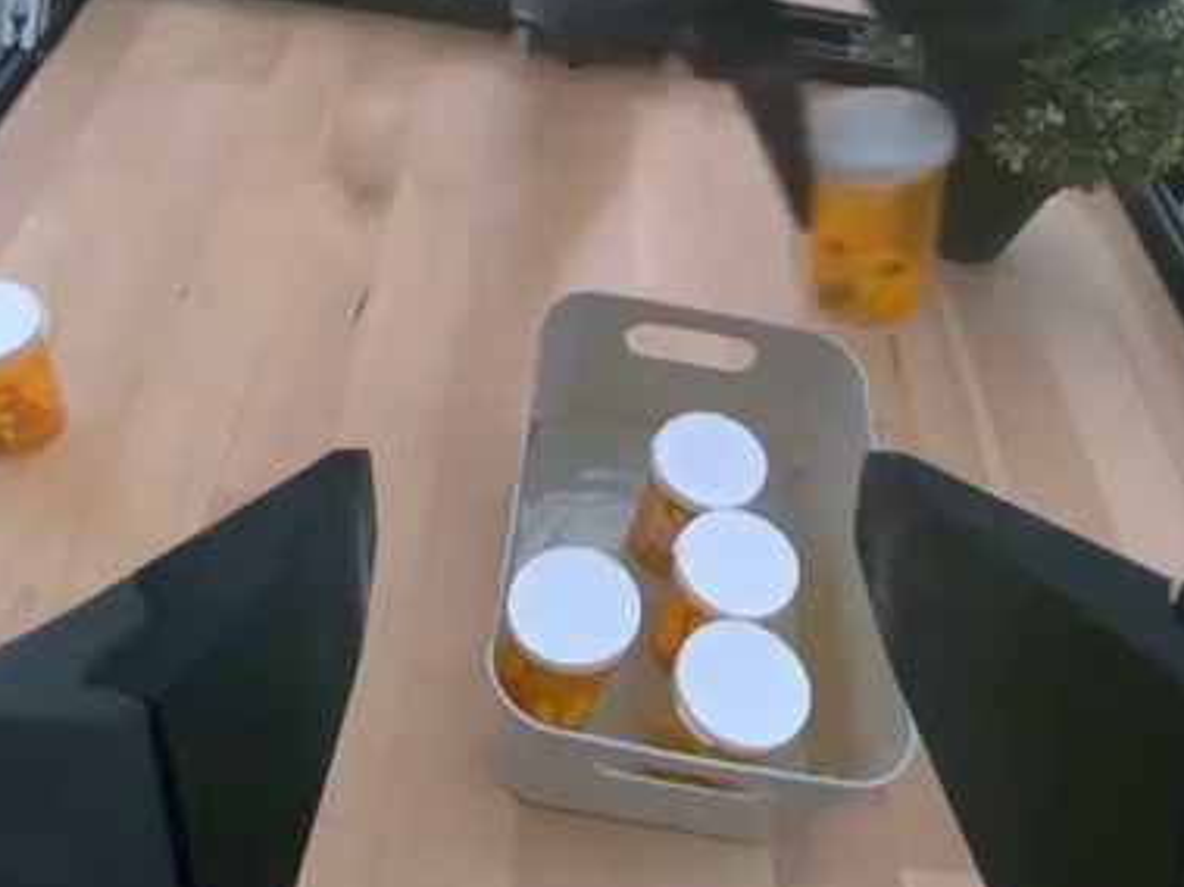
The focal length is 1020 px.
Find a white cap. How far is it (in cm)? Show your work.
Location: (738, 676)
Opposite edges: (676, 687), (807, 687)
Apparent size = 807 - 676 = 131 px
True size ≈ 4.3 cm
Depth = focal length · true size / apparent size = 1020 · 4.3 / 131 = 33.5 cm
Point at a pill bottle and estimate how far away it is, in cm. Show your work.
Location: (570, 598)
Opposite edges: (507, 605), (619, 661)
Apparent size = √((619 - 507)² + (661 - 605)²) = 125 px
True size ≈ 4.1 cm
Depth = focal length · true size / apparent size = 1020 · 4.1 / 125 = 33.5 cm
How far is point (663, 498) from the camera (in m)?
0.40
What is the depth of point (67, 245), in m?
0.52
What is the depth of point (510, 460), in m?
0.46
